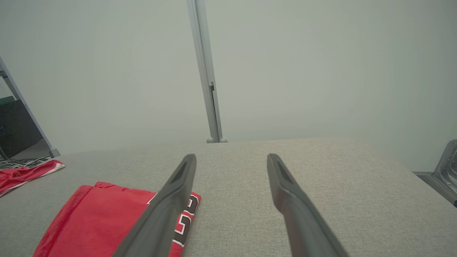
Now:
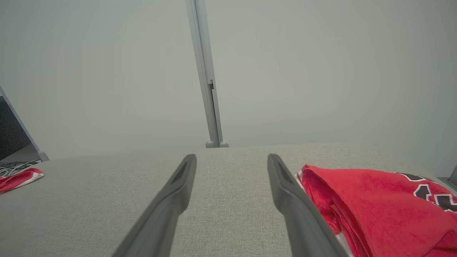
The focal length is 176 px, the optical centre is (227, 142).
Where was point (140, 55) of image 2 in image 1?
[146, 59]
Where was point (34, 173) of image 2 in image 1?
[57, 164]
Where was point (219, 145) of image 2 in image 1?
[219, 141]
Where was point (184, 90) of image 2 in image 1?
[186, 90]
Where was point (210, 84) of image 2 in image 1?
[211, 86]
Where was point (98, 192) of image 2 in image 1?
[116, 178]
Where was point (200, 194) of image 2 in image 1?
[201, 178]
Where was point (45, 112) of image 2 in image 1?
[57, 111]
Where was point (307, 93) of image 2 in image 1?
[299, 93]
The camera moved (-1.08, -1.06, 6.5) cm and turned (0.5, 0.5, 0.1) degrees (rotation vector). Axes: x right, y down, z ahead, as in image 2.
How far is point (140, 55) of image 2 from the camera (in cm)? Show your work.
In image 1: (146, 59)
Lens distortion: small
Without the rotation = (146, 59) rotated by (-0.5, -0.5, -0.1) degrees = (144, 61)
Parallax in y = 61 - 55 = 6 px, too small to triangulate
Depth by eye ≈ 66.3 cm
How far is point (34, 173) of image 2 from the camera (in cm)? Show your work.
In image 1: (57, 164)
Lens distortion: too large to triangulate
Depth by eye ≈ 41.9 cm
